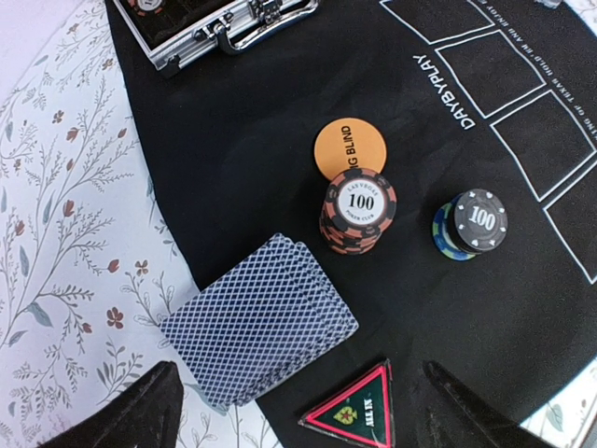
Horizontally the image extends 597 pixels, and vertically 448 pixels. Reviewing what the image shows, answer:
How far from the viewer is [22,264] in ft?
0.72

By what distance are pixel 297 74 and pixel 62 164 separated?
22.5cm

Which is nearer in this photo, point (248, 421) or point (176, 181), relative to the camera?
point (248, 421)

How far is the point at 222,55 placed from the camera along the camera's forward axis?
0.783 ft

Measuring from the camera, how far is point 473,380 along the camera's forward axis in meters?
0.17

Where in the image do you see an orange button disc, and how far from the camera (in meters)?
(350, 148), 0.207 meters

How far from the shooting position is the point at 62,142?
0.792ft

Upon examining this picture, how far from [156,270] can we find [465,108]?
0.26 m

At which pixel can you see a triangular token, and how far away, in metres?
(359, 414), 0.171 metres

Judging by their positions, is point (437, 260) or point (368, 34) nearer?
point (437, 260)

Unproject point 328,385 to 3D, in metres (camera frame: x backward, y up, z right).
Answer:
(-0.180, -0.103, 0.021)

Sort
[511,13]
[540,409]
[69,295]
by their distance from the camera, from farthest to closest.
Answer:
[511,13]
[69,295]
[540,409]

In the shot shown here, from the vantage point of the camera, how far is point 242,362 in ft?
0.54

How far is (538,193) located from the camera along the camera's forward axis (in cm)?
19.2

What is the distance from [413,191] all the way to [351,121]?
0.06m

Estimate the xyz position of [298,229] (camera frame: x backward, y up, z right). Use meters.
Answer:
(-0.202, -0.006, 0.002)

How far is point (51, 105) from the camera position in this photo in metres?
0.26

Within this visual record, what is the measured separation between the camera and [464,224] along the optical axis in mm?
170

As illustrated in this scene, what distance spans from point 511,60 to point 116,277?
381 millimetres
